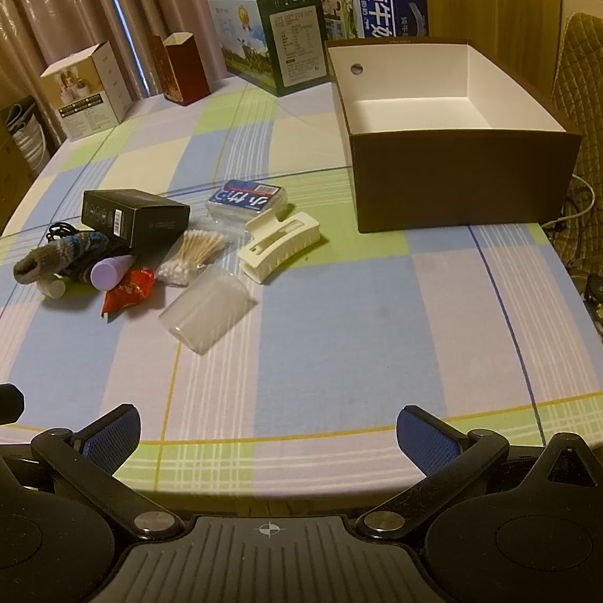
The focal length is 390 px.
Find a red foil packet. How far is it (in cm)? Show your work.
Pixel: (134, 288)
Endpoints: (107, 313), (153, 269)
Size in the image = √((153 − 107)² + (313 − 269)²) = 64 px
Physical size ≈ 6.8 cm
Distance = focal length × physical size / size in the image = 390 × 6.8 / 64 = 41.4 cm
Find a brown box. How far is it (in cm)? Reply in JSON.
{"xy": [448, 142], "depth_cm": 30.0}
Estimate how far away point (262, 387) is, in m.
0.314
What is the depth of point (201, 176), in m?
0.534
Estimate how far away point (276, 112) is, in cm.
61.8
